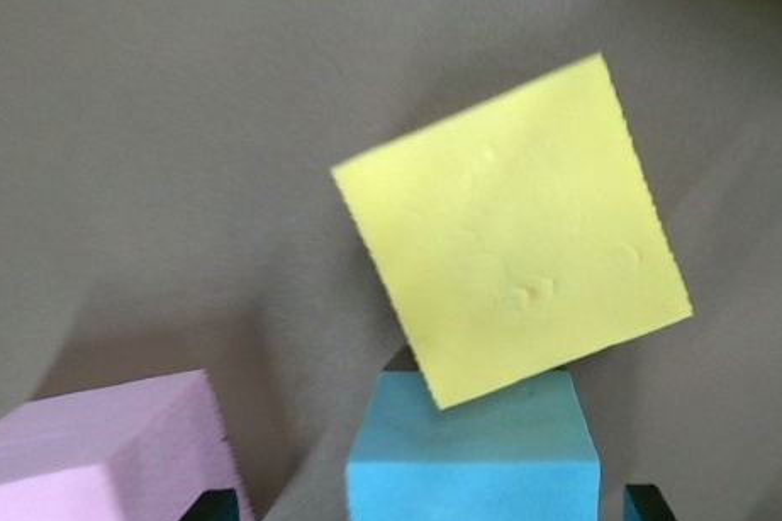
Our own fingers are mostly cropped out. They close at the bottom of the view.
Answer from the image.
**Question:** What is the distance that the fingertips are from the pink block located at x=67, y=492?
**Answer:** roughly 0.087 m

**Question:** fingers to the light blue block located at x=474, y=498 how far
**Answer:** roughly 0.020 m

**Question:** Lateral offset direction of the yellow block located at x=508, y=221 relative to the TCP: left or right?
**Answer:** right

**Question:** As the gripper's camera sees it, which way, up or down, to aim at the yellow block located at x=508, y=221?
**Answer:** up

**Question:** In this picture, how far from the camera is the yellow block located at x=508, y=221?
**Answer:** roughly 0.138 m

